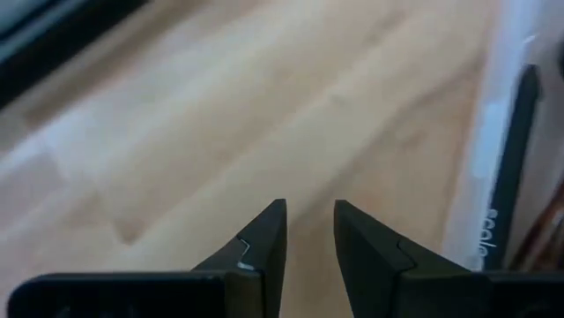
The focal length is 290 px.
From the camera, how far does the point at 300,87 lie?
0.501 feet

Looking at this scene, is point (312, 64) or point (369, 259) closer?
point (369, 259)

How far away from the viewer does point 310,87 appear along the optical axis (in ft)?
0.504

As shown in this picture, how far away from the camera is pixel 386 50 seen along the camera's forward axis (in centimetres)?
15.9

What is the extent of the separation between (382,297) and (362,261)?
0.012 meters

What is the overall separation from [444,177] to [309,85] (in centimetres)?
8.3

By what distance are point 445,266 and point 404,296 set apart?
0.012 metres

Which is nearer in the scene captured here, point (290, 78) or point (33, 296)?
point (33, 296)

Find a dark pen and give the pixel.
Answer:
(517, 140)

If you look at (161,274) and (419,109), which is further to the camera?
(419,109)

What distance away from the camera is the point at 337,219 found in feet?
0.315

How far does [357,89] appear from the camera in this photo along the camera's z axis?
0.154m

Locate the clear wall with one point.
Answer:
[480,168]

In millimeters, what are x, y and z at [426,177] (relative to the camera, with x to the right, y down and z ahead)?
(71, 8, 141)

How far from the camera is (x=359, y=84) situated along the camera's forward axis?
0.154 metres

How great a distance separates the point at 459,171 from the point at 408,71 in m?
0.060

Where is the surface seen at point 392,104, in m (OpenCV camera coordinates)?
(0.058, -0.030, 0.151)

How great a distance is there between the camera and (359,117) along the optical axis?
0.150 metres

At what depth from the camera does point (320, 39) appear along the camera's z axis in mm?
160
